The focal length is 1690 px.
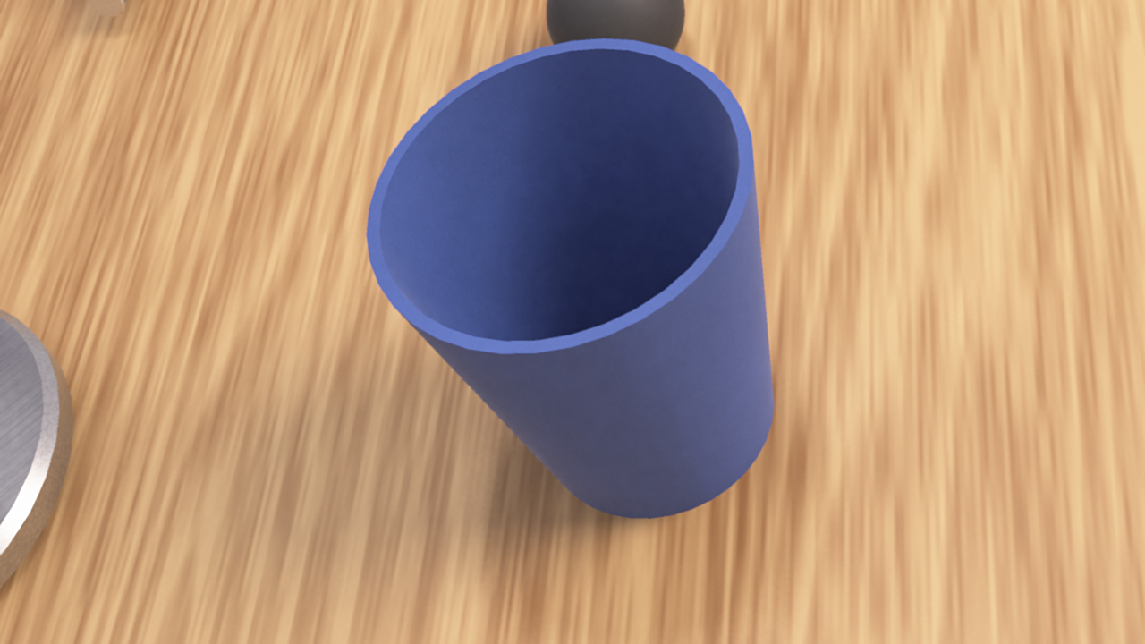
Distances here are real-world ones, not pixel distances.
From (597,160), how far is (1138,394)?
0.448 feet

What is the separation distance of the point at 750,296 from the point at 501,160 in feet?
0.234

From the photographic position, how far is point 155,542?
1.462 ft

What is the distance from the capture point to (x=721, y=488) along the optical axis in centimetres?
40.4

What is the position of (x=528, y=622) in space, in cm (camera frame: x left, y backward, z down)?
(1.0, -40.0, 7.1)

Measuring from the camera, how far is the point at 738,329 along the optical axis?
360 millimetres

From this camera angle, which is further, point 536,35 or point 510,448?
point 536,35

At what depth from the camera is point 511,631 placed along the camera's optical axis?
40.0cm

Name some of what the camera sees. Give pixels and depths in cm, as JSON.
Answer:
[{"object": "cup", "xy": [579, 243], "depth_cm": 41.6}]

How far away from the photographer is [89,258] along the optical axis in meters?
0.516

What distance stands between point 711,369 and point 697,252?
0.058 metres

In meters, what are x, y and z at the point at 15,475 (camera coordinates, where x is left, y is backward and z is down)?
(0.149, -0.454, 0.041)

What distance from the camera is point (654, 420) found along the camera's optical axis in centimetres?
36.3

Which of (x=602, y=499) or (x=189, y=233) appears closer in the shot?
(x=602, y=499)

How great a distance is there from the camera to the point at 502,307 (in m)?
0.409

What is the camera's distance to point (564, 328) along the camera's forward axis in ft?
1.407

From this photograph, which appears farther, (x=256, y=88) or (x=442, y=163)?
(x=256, y=88)

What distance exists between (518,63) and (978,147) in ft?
0.447
